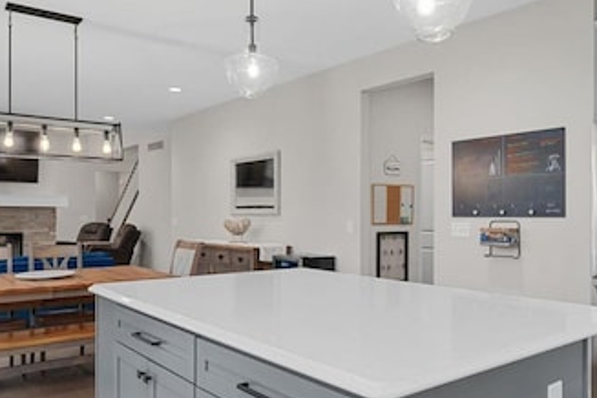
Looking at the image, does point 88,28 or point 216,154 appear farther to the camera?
point 216,154

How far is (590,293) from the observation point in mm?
3414

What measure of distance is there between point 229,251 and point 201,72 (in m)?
1.95

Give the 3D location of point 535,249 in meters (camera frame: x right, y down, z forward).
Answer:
(1.56, 0.34, 3.75)

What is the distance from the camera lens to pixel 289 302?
6.43ft

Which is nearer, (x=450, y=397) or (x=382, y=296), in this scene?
(x=450, y=397)

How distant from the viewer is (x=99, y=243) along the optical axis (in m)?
9.41

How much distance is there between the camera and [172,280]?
101 inches

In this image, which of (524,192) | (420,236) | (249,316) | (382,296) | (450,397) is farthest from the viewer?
(420,236)

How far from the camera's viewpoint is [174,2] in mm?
4002

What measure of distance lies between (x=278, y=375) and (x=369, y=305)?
63cm

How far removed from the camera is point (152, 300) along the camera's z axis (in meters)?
1.98

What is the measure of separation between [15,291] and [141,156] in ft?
20.8

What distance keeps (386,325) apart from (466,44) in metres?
3.25

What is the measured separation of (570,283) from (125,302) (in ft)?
9.09

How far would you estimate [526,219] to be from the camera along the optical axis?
3.82 metres

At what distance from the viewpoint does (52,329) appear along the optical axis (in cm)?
393

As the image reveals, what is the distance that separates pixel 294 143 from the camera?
6018mm

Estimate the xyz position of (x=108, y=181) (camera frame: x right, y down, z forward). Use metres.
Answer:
(-3.78, -0.31, 11.69)

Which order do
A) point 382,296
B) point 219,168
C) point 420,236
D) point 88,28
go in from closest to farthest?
point 382,296
point 88,28
point 420,236
point 219,168

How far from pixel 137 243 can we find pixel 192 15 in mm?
5857

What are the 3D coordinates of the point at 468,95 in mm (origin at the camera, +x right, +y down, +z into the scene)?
(1228, -734, 4234)

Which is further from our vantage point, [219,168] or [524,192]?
[219,168]
